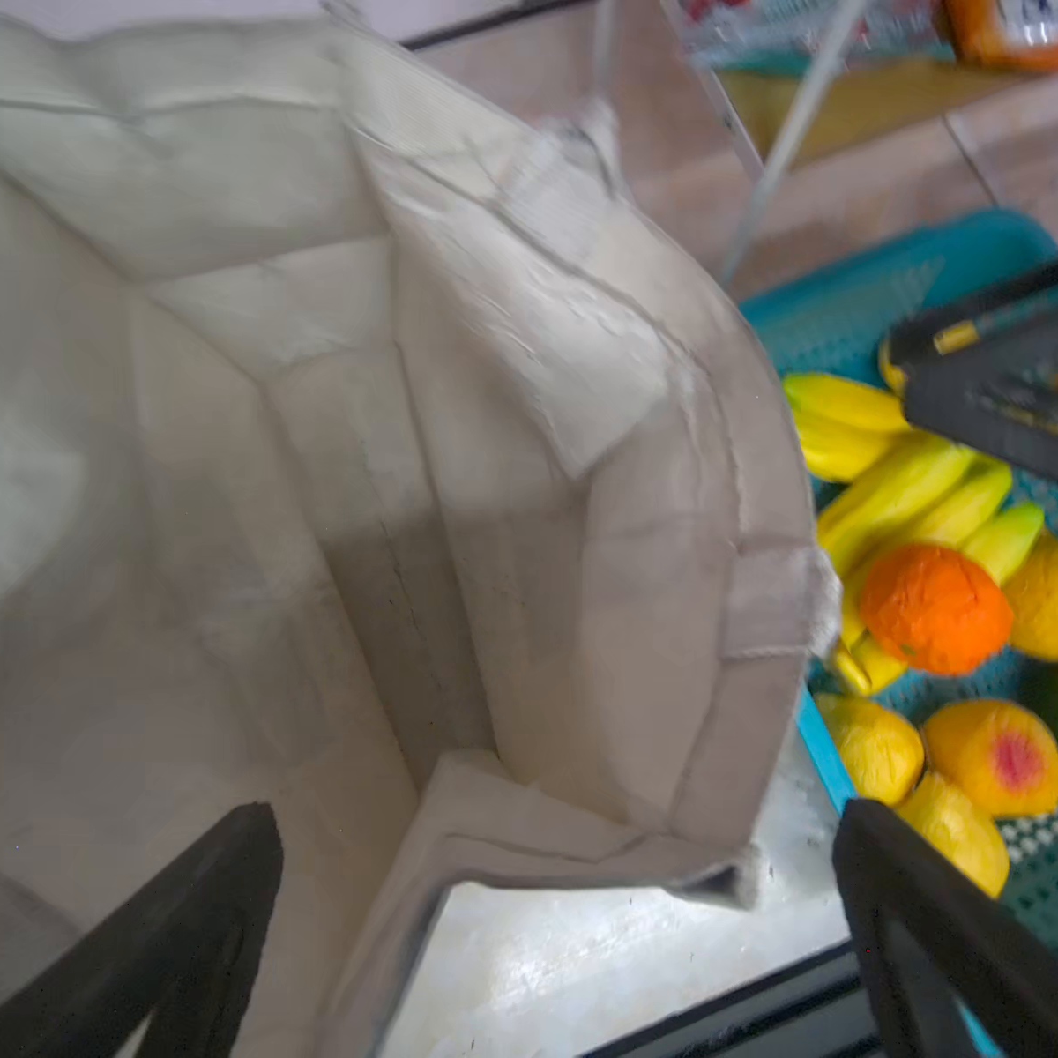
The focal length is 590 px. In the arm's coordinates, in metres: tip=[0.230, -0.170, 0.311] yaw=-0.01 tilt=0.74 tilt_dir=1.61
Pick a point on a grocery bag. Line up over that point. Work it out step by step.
Grocery bag: pixel (219, 328)
Going straight down, the gripper lands at: (560, 725)
Gap right in the picture: about -0.160 m
Gap up in the picture: about 0.177 m
Picture right, in the arm's axes = (cos(yaw), sin(yaw)) = (cos(-0.01), sin(-0.01)) = (1.000, -0.010)
Picture up, in the arm's axes = (-sin(yaw), cos(yaw)) = (0.010, 1.000)
Move = gap right * picture right + gap up * picture up = -0.160 * (1.000, -0.010) + 0.177 * (0.010, 1.000) = (-0.158, 0.179) m
Goal = tip + move = (0.230, -0.170) + (-0.158, 0.179) = (0.072, 0.009) m
Distance to move = sqrt((-0.158)^2 + 0.179^2) = 0.239 m
Lined up to begin with (within 0.02 m)? 0.239 >= 0.02, so no
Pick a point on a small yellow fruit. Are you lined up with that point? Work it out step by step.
Small yellow fruit: pixel (878, 743)
Going straight down, the gripper lands at: (560, 725)
Gap right in the picture: about 0.184 m
Gap up in the picture: about -0.008 m
Picture right, in the arm's axes = (cos(yaw), sin(yaw)) = (cos(-0.01), sin(-0.01)) = (1.000, -0.010)
Picture up, in the arm's axes = (-sin(yaw), cos(yaw)) = (0.010, 1.000)
Move = gap right * picture right + gap up * picture up = 0.184 * (1.000, -0.010) + (-0.008) * (0.010, 1.000) = (0.184, -0.010) m
Goal = tip + move = (0.230, -0.170) + (0.184, -0.010) = (0.414, -0.180) m
Distance to move = sqrt(0.184^2 + (-0.010)^2) = 0.184 m
Lined up (within 0.02 m)? 0.184 >= 0.02, so no
